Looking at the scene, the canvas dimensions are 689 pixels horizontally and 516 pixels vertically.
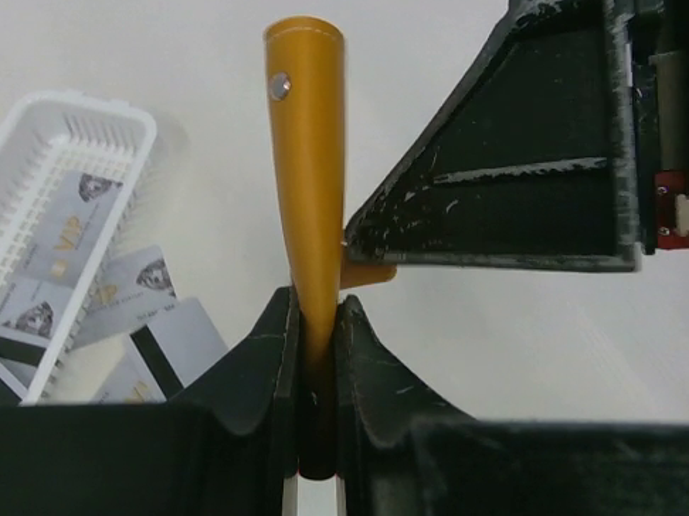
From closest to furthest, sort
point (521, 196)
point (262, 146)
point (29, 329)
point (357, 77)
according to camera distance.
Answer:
1. point (521, 196)
2. point (29, 329)
3. point (262, 146)
4. point (357, 77)

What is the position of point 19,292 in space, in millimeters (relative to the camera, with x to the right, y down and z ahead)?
(-214, 23, 352)

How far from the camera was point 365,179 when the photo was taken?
1.392 ft

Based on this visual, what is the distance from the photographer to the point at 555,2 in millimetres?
126

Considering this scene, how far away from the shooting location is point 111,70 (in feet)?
1.456

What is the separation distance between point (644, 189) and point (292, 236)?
82 millimetres

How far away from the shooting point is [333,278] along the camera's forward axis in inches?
4.92

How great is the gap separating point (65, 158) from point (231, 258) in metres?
0.152

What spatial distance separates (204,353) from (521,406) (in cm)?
20.6

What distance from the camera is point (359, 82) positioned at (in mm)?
465

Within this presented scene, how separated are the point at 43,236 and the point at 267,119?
0.188 metres

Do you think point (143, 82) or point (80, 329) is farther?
point (143, 82)

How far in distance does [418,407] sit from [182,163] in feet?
1.223

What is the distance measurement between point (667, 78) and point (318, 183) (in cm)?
8.3

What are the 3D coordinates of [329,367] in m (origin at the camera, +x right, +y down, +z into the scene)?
(-0.003, 0.023, 0.119)

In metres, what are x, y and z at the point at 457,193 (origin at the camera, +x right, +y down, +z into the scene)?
(0.030, -0.017, 0.150)

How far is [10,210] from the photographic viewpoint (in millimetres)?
379

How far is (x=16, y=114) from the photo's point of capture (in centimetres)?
37.0

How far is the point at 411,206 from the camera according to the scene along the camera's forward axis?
6.22 inches

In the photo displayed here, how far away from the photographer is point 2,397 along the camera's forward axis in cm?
29.6

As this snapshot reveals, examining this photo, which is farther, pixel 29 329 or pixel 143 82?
pixel 143 82

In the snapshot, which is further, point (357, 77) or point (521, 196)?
point (357, 77)

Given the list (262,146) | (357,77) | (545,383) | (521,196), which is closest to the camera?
(521,196)
